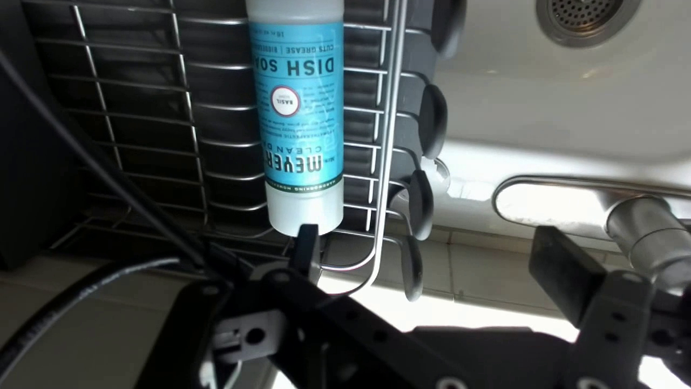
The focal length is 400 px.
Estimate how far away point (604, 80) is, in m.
0.334
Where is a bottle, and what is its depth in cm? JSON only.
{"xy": [296, 26], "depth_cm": 23.5}
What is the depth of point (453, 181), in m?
0.389
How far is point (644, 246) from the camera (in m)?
0.315
